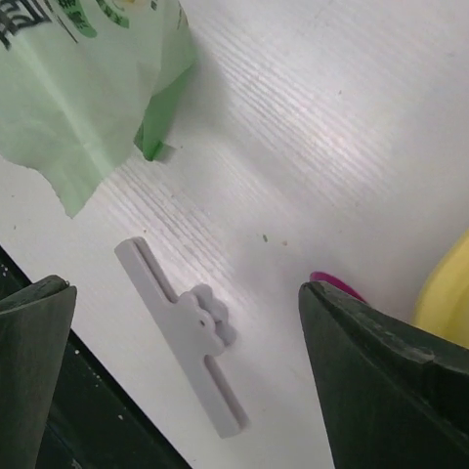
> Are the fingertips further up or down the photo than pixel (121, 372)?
Up
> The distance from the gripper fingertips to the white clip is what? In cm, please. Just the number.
14.3
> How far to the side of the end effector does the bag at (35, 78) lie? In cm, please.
left by 4.3
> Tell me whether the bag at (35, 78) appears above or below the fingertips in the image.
Above
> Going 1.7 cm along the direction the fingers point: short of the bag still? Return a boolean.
True
